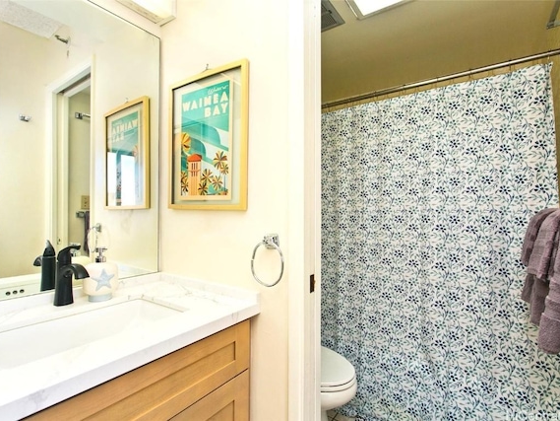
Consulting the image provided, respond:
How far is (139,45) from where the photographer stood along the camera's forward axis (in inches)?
51.3

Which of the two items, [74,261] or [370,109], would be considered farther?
[370,109]

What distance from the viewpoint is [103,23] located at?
1170 millimetres

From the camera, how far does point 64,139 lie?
1.08m

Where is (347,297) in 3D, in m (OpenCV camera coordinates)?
(0.42, 0.54, 1.73)

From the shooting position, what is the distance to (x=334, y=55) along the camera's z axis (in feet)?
6.86

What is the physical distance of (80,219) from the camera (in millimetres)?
1112

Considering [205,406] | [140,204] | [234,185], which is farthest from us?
[140,204]

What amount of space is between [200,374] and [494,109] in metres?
1.67

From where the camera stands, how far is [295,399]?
0.91 m

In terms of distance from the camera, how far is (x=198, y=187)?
1.19 metres

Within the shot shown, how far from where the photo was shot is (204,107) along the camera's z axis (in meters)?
1.18

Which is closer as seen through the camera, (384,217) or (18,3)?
(18,3)

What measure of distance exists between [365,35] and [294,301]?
70.6 inches

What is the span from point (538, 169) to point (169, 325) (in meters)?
1.61

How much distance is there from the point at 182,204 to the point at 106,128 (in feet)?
1.57

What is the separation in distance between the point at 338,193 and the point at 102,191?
127 centimetres

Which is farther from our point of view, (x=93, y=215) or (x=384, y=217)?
(x=384, y=217)

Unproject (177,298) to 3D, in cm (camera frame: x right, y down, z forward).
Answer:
(-40, 34, 106)

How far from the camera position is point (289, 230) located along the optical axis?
0.94 metres

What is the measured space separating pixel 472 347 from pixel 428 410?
0.43m

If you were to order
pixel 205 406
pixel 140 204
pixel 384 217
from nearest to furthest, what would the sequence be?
pixel 205 406
pixel 140 204
pixel 384 217

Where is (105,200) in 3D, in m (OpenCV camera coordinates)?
(-0.78, -0.04, 1.21)
